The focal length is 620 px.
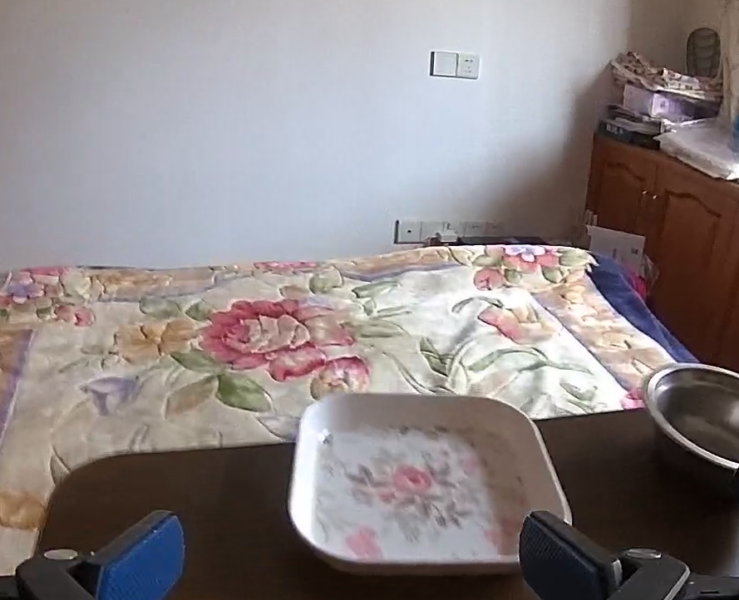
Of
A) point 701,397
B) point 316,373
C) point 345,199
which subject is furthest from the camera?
point 345,199

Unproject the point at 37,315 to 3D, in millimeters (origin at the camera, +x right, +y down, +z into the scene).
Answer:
(-607, 13, 1025)

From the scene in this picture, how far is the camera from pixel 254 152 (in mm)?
1941

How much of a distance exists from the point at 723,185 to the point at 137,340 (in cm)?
159.6

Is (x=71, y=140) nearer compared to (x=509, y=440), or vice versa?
(x=509, y=440)

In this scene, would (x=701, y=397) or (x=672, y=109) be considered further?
(x=672, y=109)

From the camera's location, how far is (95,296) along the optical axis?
1134 millimetres

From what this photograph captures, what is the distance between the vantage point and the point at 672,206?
1.810 metres

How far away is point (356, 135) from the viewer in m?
2.002

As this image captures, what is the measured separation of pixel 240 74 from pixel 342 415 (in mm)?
1682

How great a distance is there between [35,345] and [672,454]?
3.104ft

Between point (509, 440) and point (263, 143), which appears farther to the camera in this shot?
point (263, 143)

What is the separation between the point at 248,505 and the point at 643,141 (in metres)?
2.037

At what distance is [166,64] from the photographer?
175.6cm

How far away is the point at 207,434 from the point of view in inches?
31.52

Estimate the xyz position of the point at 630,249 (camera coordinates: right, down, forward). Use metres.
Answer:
(0.890, -0.190, 1.994)

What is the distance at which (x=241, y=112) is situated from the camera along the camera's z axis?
1.881m

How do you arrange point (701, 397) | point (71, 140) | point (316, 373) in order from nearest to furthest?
1. point (701, 397)
2. point (316, 373)
3. point (71, 140)

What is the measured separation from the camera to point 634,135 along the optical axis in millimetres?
1992

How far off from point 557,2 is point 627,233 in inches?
33.90

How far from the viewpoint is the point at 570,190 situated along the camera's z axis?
2251 mm

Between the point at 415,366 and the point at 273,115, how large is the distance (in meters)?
1.212

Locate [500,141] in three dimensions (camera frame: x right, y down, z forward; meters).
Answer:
(0.462, -0.568, 2.122)
